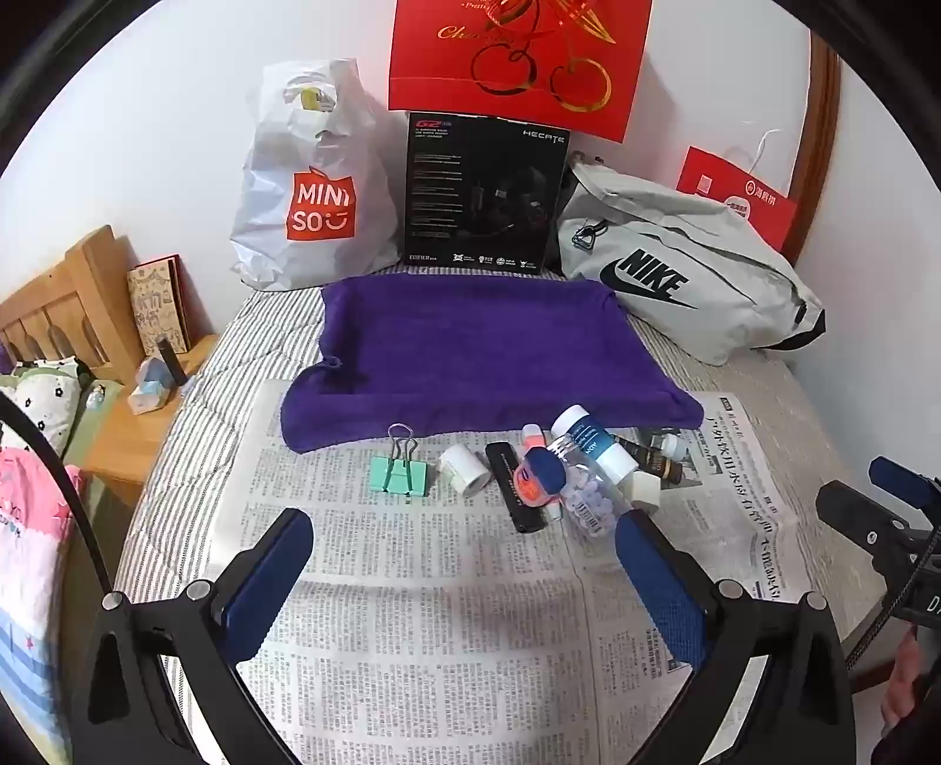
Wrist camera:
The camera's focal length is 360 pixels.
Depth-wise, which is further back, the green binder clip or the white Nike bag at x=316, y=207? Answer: the white Nike bag
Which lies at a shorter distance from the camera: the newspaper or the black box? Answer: the newspaper
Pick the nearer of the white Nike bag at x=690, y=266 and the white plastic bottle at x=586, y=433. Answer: the white plastic bottle
